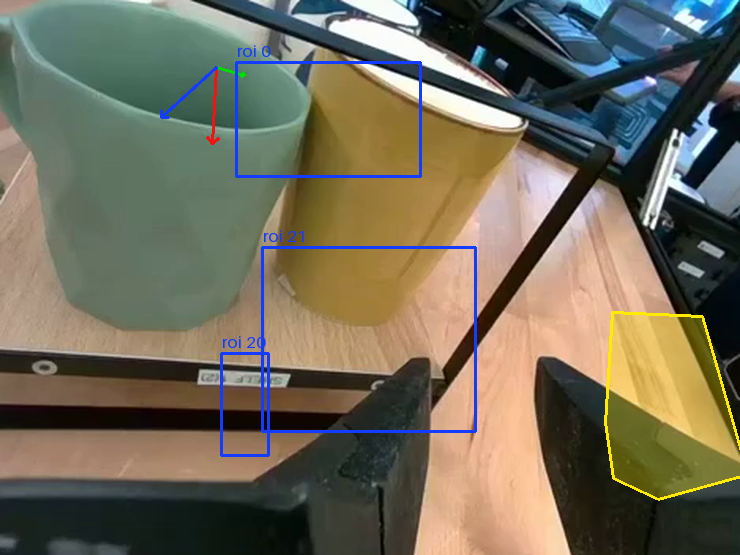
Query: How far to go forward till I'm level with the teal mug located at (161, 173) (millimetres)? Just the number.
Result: 64
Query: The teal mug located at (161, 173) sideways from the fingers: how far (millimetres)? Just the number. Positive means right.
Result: -95
